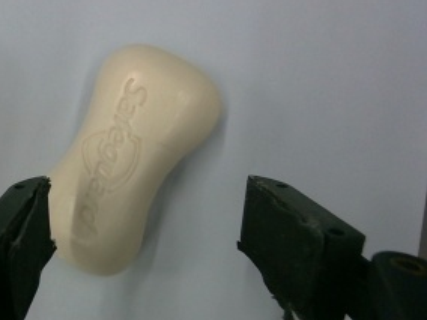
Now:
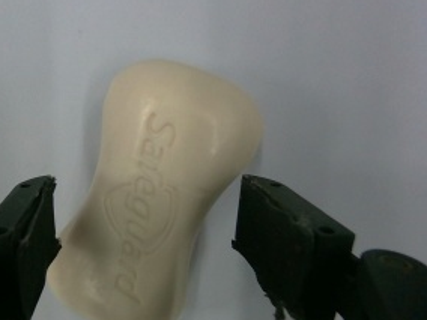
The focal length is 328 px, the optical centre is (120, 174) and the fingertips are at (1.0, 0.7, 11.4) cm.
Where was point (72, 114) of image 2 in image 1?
[73, 85]
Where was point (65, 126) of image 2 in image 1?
[66, 93]
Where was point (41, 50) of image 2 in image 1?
[58, 33]
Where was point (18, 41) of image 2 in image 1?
[42, 24]
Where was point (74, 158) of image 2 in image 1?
[69, 118]
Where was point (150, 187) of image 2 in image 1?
[120, 136]
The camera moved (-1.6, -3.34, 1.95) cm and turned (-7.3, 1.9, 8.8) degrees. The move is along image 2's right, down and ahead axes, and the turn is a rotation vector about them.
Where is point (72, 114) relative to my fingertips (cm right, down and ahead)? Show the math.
In image 1: (73, 85)
Lens distortion: small
With the camera's turn undone = (73, 85) rotated by (7.3, -1.9, -8.8) degrees = (43, 47)
Disparity in y = 47 - 114 = -67 px
Pixels from centre = 47 - 174 = -127 px
Depth = (focal length * move down - pixels from centre * move ahead) / disparity = (328 * (-3.34) - (-127) * 1.95) / (-67) = (-1095.52 - (-247.65)) / (-67) = -847.87 / (-67) = 12.7 cm
Right of the camera = (x - centre x) * depth / focal length = (72 - 120) * 12.7 / 328 = -1.9 cm
Down from the camera = (y - centre y) * depth / focal length = (114 - 174) * 12.7 / 328 = -2.3 cm
From the fingertips = (right, down, depth) - fingertips = (-1.9, -2.3, 12.7) - (1.0, 0.7, 11.4) = (-2.9, -3.0, 1.3) cm
Would closing now pinch that exact spot? no
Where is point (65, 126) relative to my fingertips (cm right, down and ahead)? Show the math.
In image 1: (66, 93)
Lens distortion: small
With the camera's turn undone = (66, 93) rotated by (7.3, -1.9, -8.8) degrees = (37, 57)
Disparity in y = 57 - 126 = -69 px
Pixels from centre = 57 - 174 = -117 px
Depth = (focal length * move down - pixels from centre * move ahead) / disparity = (328 * (-3.34) - (-117) * 1.95) / (-69) = (-1095.52 - (-228.15)) / (-69) = -867.37 / (-69) = 12.6 cm
Right of the camera = (x - centre x) * depth / focal length = (65 - 120) * 12.6 / 328 = -2.1 cm
Down from the camera = (y - centre y) * depth / focal length = (126 - 174) * 12.6 / 328 = -1.8 cm
From the fingertips = (right, down, depth) - fingertips = (-2.1, -1.8, 12.6) - (1.0, 0.7, 11.4) = (-3.1, -2.5, 1.2) cm
Would closing now pinch that exact spot? no
